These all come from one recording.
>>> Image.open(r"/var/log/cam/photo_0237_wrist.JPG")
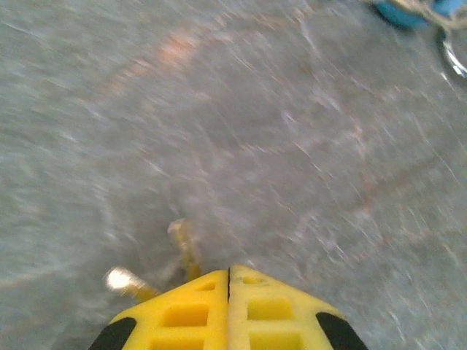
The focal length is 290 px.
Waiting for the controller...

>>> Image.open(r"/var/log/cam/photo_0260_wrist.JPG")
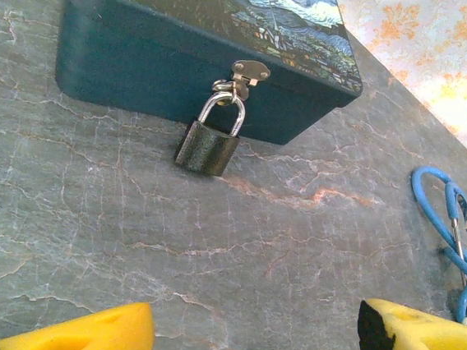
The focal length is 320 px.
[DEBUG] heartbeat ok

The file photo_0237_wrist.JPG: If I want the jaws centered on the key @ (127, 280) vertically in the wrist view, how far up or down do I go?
0.2 centimetres up
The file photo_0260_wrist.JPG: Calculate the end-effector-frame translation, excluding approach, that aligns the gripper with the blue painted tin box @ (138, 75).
6.0 centimetres left and 5.7 centimetres up
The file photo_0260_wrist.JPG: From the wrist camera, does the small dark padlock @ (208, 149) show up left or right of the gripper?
left
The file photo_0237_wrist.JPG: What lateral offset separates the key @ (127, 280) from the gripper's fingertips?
3.4 centimetres left
